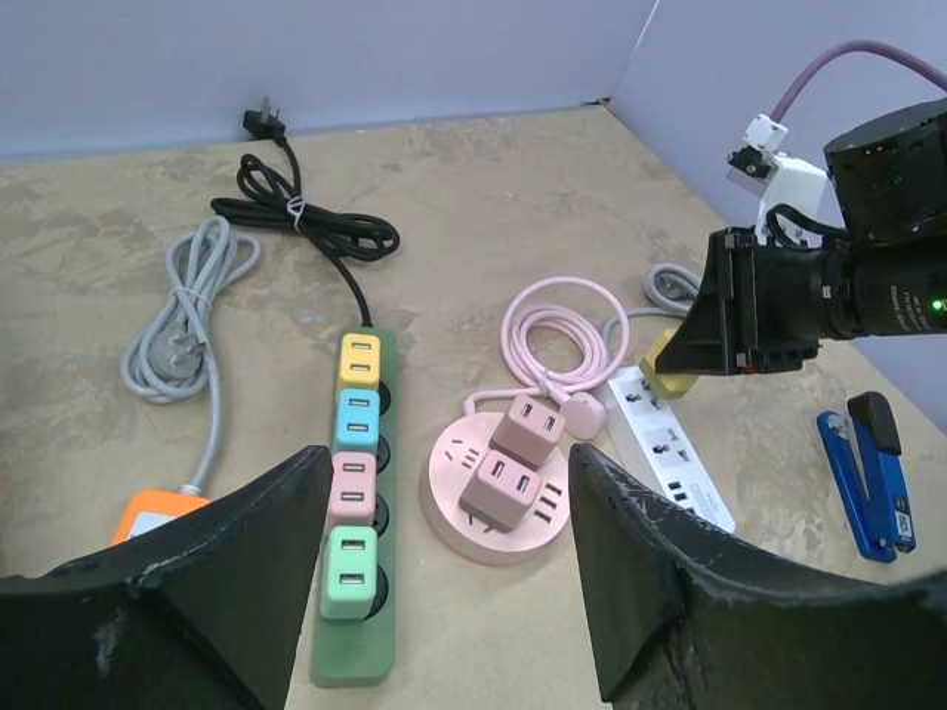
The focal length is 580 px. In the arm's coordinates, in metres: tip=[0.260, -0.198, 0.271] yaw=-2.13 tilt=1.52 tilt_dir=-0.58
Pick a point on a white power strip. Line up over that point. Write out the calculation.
White power strip: pixel (645, 429)
Going straight down, the gripper lands at: (356, 656)
Offset right in the picture ≈ 0.213 m
Offset up in the picture ≈ 0.180 m
Picture right, in the arm's axes = (cos(yaw), sin(yaw)) = (cos(-2.13), sin(-2.13)) = (-0.531, -0.848)
Picture up, in the arm's axes = (-sin(yaw), cos(yaw)) = (0.848, -0.531)
Move = offset right * picture right + offset up * picture up = 0.213 * (-0.531, -0.848) + 0.180 * (0.848, -0.531) = (0.040, -0.276) m
Goal = tip + move = (0.260, -0.198) + (0.040, -0.276) = (0.300, -0.474) m
Length of the move = sqrt(0.040^2 + (-0.276)^2) = 0.279 m
Lined up before the move (within 0.02 m)? 0.279 >= 0.02, so no
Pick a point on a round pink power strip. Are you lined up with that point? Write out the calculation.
Round pink power strip: pixel (462, 444)
Going straight down, the gripper lands at: (356, 656)
Offset right in the picture ≈ 0.058 m
Offset up in the picture ≈ 0.143 m
Picture right, in the arm's axes = (cos(yaw), sin(yaw)) = (cos(-2.13), sin(-2.13)) = (-0.531, -0.848)
Picture up, in the arm's axes = (-sin(yaw), cos(yaw)) = (0.848, -0.531)
Move = offset right * picture right + offset up * picture up = 0.058 * (-0.531, -0.848) + 0.143 * (0.848, -0.531) = (0.090, -0.125) m
Goal = tip + move = (0.260, -0.198) + (0.090, -0.125) = (0.350, -0.323) m
Length of the move = sqrt(0.090^2 + (-0.125)^2) = 0.154 m
Lined up (within 0.02 m)? 0.154 >= 0.02, so no
